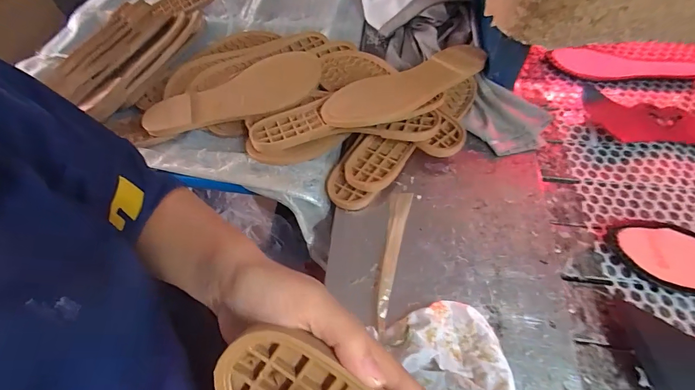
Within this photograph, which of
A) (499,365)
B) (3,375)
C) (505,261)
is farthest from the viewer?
(505,261)

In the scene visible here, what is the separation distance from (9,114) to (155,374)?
7.06 inches

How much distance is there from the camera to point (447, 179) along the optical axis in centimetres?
42.5

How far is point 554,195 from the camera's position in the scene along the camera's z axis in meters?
0.44

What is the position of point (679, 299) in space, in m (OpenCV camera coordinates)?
(0.342, 0.108, 0.363)

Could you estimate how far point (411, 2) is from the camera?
0.53 metres

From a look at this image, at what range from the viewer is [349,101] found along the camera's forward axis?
42.8 centimetres

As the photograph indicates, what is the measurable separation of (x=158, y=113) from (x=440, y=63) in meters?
0.37

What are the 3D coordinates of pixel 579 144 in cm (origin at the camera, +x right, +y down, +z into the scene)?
(31.7, -7.0, 48.1)

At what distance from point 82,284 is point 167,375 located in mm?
96

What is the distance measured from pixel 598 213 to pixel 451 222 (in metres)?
0.19

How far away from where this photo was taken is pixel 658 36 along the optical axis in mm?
358

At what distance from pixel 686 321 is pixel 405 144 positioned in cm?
33.3

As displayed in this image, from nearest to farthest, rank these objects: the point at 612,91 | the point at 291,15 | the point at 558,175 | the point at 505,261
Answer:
the point at 505,261 < the point at 558,175 < the point at 612,91 < the point at 291,15

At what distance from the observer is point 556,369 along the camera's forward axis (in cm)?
31.4

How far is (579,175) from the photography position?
0.45 meters

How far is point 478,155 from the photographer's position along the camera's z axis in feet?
1.45

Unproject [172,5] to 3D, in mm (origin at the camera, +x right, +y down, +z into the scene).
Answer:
(-312, -338, 628)

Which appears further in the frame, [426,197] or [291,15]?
[291,15]

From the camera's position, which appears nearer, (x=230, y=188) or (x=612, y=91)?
(x=230, y=188)

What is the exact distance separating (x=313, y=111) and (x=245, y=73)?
4.81 inches

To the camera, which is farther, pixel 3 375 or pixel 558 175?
pixel 558 175

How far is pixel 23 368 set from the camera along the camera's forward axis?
165 millimetres
